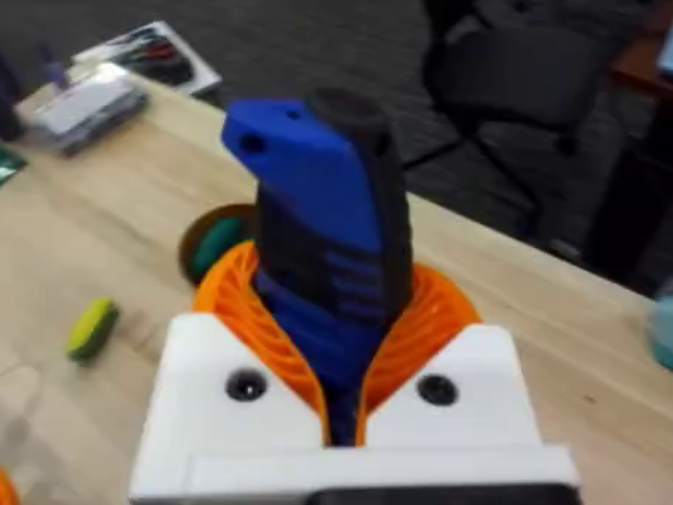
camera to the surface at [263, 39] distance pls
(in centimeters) That's 281.9 cm.
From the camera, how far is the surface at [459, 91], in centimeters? 144.3 cm, roughly.
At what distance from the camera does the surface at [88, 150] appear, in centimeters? Estimated at 92.0 cm.
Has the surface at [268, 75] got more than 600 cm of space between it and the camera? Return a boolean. false
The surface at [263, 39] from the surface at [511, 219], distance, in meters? Somewhere around 1.677 m.
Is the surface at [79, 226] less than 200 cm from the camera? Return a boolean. true
